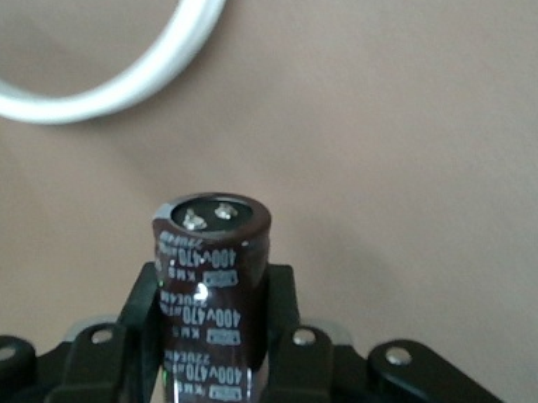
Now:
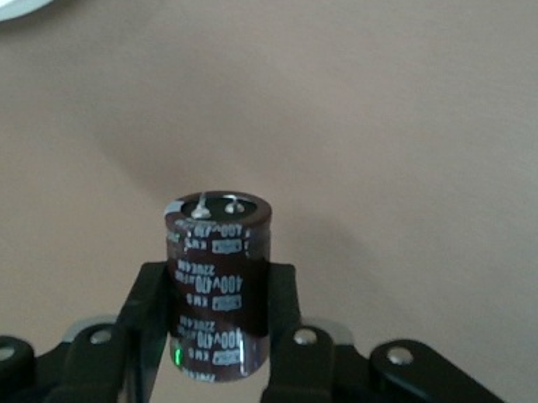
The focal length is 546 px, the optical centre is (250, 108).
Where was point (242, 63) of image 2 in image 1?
[330, 174]
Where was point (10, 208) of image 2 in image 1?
[84, 298]
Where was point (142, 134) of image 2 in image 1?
hidden
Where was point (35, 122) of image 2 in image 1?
[114, 216]
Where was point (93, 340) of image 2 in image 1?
on the gripper
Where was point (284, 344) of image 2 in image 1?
on the gripper
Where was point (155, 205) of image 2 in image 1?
hidden
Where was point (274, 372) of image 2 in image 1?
on the gripper
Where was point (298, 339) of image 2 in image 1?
on the gripper
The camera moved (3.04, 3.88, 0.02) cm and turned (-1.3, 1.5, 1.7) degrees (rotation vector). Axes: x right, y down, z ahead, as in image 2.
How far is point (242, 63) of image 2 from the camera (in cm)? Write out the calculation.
Same point in image 1: (330, 174)
Lens distortion: small
With the camera's turn undone = (330, 174) rotated by (1.3, -1.5, -1.7) degrees = (317, 159)
Disparity in y = 159 - 63 = 96 px
Pixels from centre = 159 - 108 = 51 px
Depth = (focal length × move down - pixels from centre × move ahead) / disparity = (546 × 3.88 - 51 × 0.02) / 96 = (2118.48 - 1.02) / 96 = 2117.46 / 96 = 22.1 cm
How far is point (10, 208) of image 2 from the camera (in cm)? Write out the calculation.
Same point in image 1: (84, 298)
Lens distortion: small
With the camera's turn undone = (84, 298) rotated by (1.3, -1.5, -1.7) degrees = (75, 291)
Disparity in y = 291 - 208 = 83 px
Pixels from centre = 291 - 108 = 183 px
Depth = (focal length × move down - pixels from centre × move ahead) / disparity = (546 × 3.88 - 183 × 0.02) / 83 = (2118.48 - 3.66) / 83 = 2114.82 / 83 = 25.5 cm
